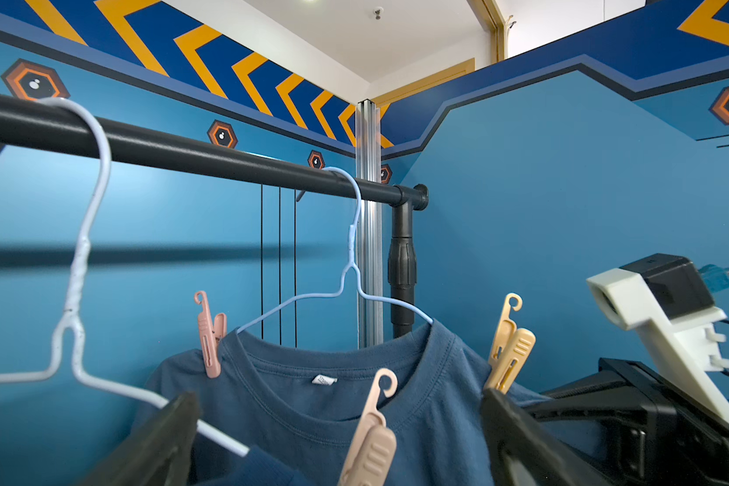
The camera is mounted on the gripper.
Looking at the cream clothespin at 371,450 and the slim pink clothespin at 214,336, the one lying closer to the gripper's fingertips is the cream clothespin.
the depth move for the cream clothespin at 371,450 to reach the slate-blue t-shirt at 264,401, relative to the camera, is farther
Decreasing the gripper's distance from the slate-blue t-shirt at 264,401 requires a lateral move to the left.
